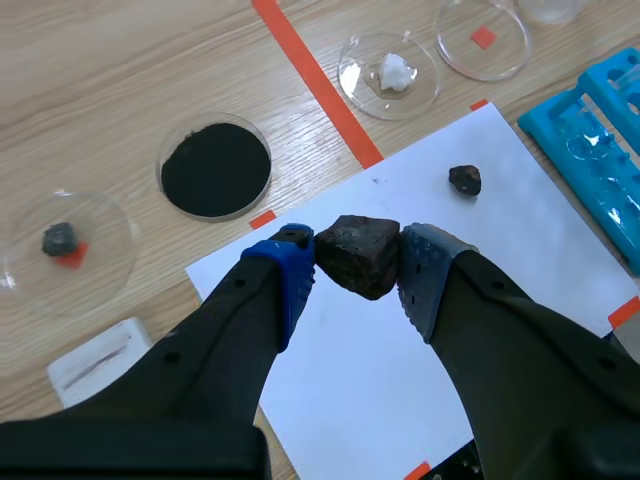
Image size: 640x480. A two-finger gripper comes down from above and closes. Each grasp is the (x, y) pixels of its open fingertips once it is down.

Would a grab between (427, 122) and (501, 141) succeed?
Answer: No

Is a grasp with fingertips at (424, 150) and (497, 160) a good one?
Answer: No

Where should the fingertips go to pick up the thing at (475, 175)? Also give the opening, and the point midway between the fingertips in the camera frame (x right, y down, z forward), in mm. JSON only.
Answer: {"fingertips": [[455, 153], [470, 214]], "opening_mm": 54, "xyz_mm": [114, -52, 321]}

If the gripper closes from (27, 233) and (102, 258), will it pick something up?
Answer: Yes

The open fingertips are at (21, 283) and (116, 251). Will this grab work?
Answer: No

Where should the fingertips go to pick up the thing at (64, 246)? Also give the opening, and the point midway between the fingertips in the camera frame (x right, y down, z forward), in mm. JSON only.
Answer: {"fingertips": [[43, 270], [84, 214]], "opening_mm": 48, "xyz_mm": [-186, -4, 280]}

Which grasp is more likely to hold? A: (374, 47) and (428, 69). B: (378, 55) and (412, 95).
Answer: B

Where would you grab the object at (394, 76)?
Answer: [[367, 66], [422, 86]]

